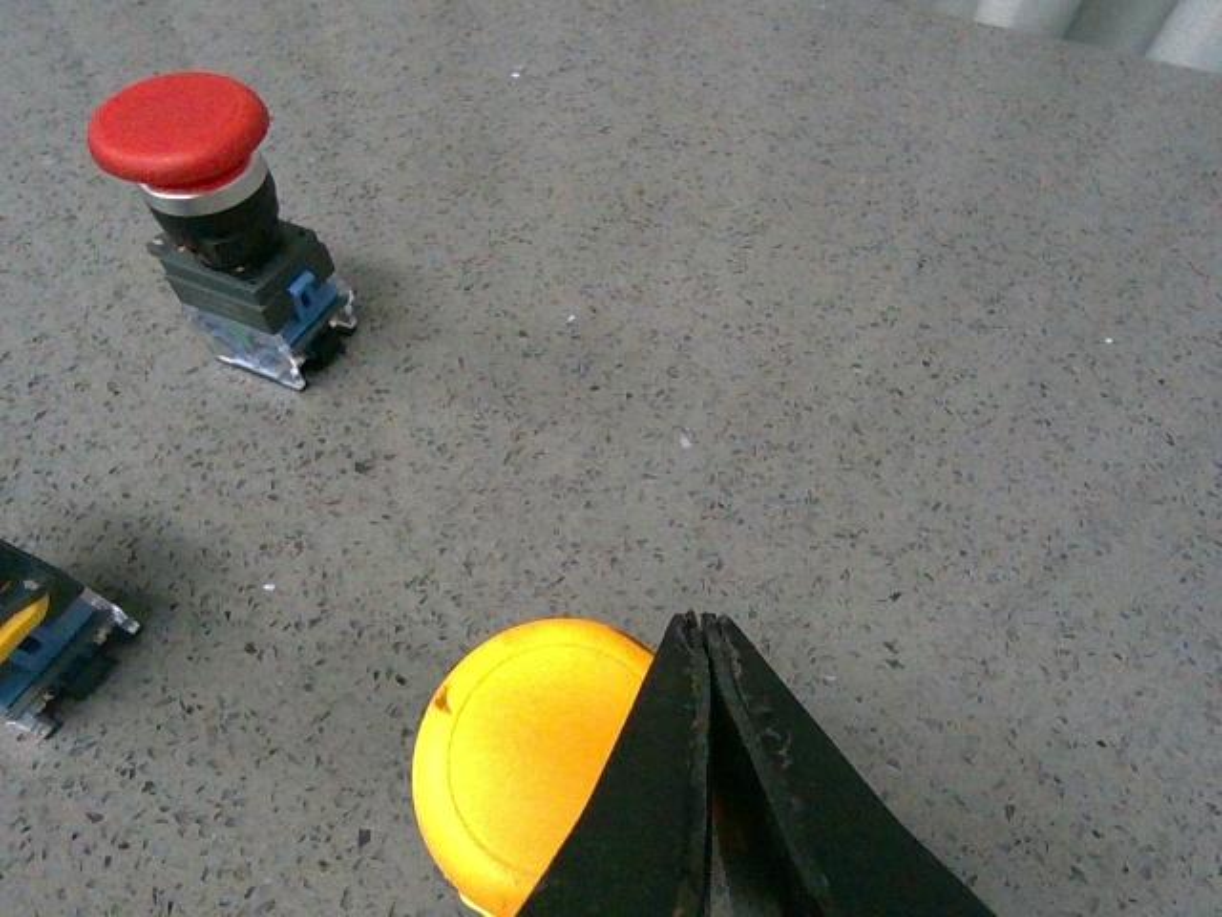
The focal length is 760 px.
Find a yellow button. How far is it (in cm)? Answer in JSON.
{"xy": [520, 730], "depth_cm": 9.9}
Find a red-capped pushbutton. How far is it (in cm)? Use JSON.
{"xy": [180, 132], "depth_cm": 16.8}
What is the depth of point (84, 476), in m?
0.209
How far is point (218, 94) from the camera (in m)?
0.177
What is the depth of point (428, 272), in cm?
25.7
